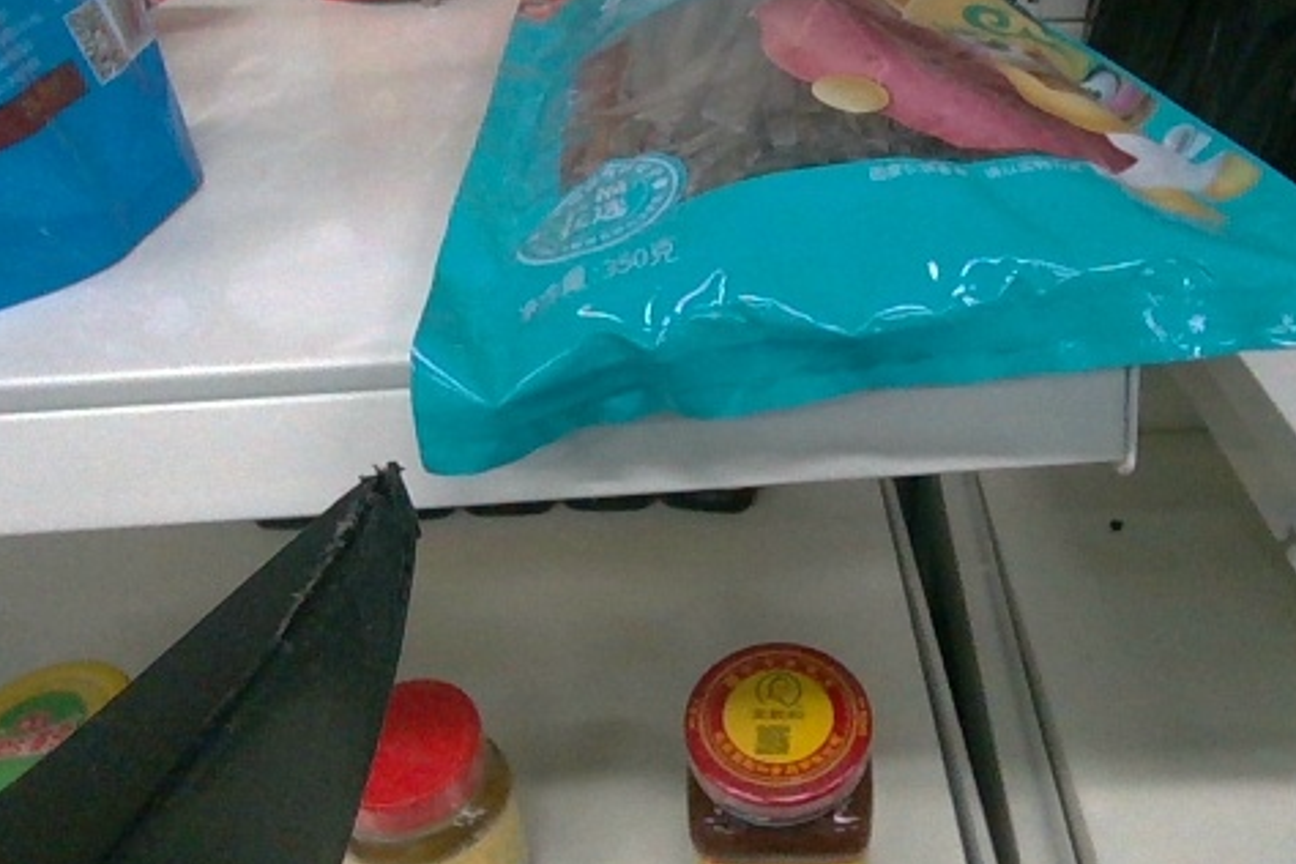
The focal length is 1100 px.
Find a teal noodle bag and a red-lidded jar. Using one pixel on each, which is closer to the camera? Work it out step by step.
Teal noodle bag: at (786, 165), depth ≈ 25.5 cm
Red-lidded jar: at (780, 791), depth ≈ 37.3 cm
Comparison: 25.5 < 37.3
Closer to the camera: teal noodle bag
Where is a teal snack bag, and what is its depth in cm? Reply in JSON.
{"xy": [28, 149], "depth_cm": 27.7}
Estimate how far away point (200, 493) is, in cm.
26.0
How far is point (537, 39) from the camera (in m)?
0.403
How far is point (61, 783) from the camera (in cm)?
6.4
